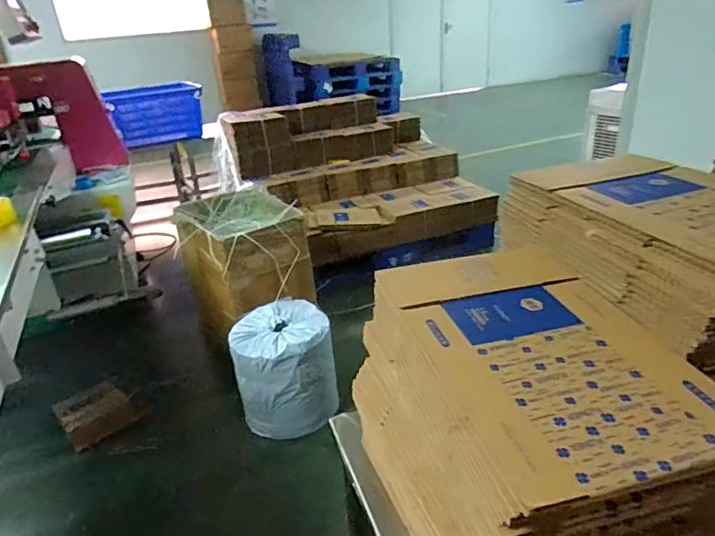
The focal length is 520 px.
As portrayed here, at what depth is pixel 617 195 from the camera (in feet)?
2.007

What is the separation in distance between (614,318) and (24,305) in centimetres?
138.8

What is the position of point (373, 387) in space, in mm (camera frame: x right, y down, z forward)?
(19, 147, 637)

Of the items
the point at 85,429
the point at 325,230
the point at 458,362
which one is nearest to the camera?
the point at 458,362

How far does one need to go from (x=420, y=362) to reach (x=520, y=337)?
0.097 metres

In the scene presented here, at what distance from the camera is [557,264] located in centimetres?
60.0

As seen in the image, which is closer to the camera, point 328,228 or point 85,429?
point 85,429

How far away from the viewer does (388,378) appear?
58.1 cm

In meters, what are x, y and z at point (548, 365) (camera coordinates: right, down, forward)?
(0.167, 0.085, 0.455)

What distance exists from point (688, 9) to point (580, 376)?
57.20 inches

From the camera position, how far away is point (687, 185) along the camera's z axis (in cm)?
62.3

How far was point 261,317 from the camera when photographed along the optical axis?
6.150 feet

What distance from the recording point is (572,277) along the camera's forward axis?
1.900ft

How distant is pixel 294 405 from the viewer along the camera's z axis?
172.7cm

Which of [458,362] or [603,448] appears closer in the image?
[603,448]

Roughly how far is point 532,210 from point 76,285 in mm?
1847

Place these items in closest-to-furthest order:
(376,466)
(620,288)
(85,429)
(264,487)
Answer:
(620,288), (376,466), (264,487), (85,429)

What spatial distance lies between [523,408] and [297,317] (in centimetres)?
146.3

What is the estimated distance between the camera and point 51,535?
1.492 m

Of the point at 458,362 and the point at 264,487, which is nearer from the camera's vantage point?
the point at 458,362

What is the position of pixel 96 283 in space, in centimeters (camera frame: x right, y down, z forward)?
(-102.4, 5.9, 204.3)

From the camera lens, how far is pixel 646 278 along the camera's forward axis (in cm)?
49.8

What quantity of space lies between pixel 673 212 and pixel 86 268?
1990 millimetres
